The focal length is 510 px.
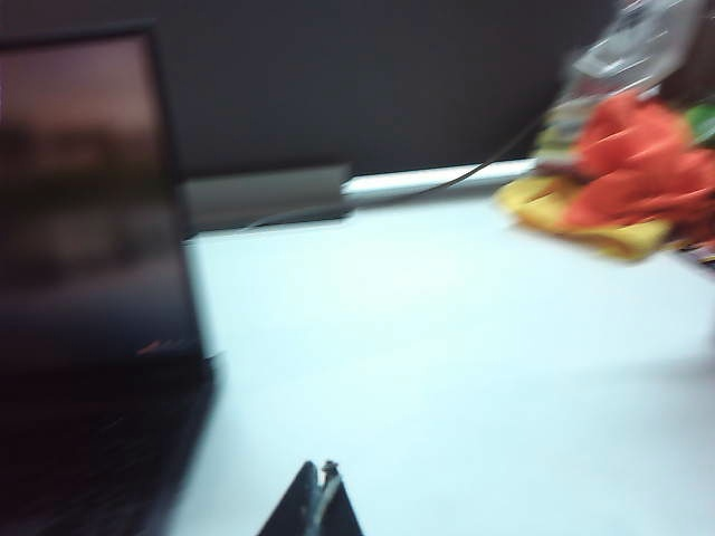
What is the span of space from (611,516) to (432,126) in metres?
0.60

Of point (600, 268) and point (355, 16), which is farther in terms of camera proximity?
point (355, 16)

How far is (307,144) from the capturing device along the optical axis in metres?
0.77

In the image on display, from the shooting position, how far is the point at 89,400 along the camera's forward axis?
387 mm

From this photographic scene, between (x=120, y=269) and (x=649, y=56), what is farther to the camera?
(x=649, y=56)

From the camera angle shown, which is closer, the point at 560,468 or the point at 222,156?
the point at 560,468

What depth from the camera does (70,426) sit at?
14.33 inches

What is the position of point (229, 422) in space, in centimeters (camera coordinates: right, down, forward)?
(-9.8, 11.4, 37.1)

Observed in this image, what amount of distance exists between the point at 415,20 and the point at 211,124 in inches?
12.82

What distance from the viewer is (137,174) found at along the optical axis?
345 mm

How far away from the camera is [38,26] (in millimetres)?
690

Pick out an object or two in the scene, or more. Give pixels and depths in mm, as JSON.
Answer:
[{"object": "bag", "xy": [626, 168], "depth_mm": 585}]

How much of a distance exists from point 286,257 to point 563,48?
489mm

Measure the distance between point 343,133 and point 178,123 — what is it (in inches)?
9.61

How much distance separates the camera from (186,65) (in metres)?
0.71

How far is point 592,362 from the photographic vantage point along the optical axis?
0.39 m

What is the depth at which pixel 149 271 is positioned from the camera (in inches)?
14.53

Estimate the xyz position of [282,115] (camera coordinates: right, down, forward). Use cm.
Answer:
(-12.1, -22.3, 75.0)
